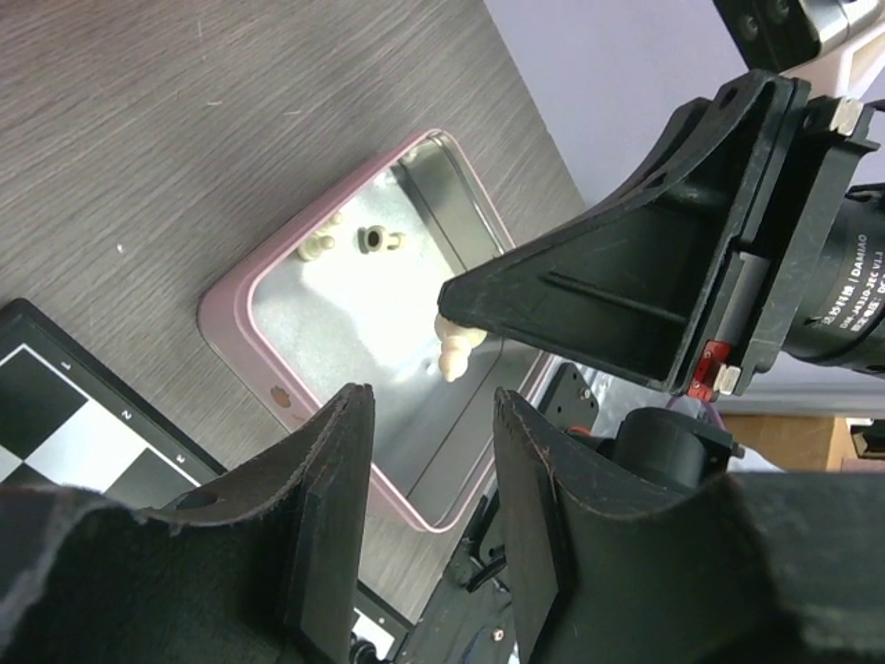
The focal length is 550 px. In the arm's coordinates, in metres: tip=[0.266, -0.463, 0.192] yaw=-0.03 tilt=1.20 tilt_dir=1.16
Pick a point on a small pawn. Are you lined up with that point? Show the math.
Small pawn: at (327, 242)
Going straight down, the gripper lands at: (195, 411)
Offset right in the image ≈ 0.054 m
Offset up in the image ≈ 0.094 m
Image right, in the arm's axes = (cos(yaw), sin(yaw)) = (cos(-0.03), sin(-0.03)) = (1.000, -0.030)
Image up, in the arm's axes = (-sin(yaw), cos(yaw)) = (0.030, 1.000)
Move = offset right · image right + offset up · image up = 0.054 · (1.000, -0.030) + 0.094 · (0.030, 1.000) = (0.057, 0.092) m
Target = tip + move = (0.266, -0.463) + (0.057, 0.092) = (0.323, -0.371) m
Length of the move = √(0.057² + 0.092²) = 0.108 m
Lined up (within 0.02 m)? 0.108 ≥ 0.02, so no
